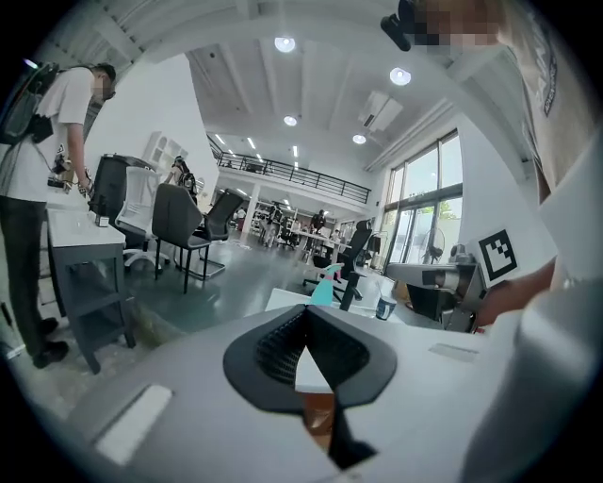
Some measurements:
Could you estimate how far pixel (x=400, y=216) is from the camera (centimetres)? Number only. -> 415.5
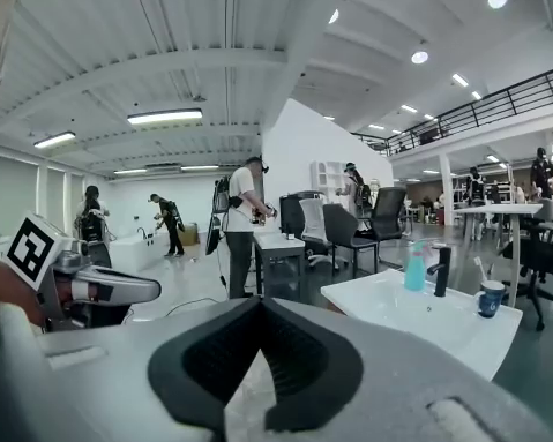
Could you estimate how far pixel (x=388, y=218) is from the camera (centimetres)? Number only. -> 185.1
